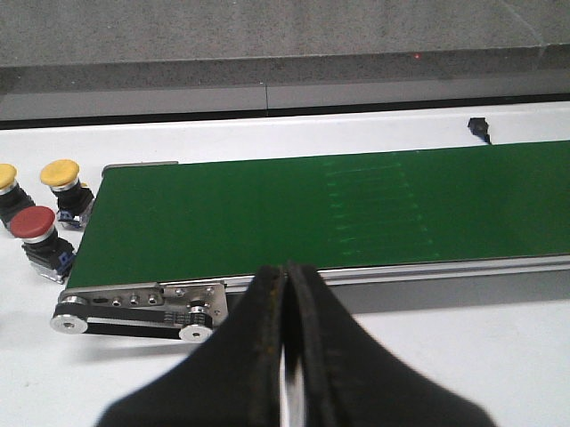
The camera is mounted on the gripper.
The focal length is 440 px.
<question>Could you check if point (x=151, y=63) is closer to the camera than 30 cm? (yes/no)</question>
<answer>no</answer>
<question>I'm checking: point (x=374, y=237) further than 21 cm from the camera? (yes/no)</question>
<answer>yes</answer>
<question>Give me the depth of point (x=83, y=15). Give it in cm.</question>
<answer>68.3</answer>
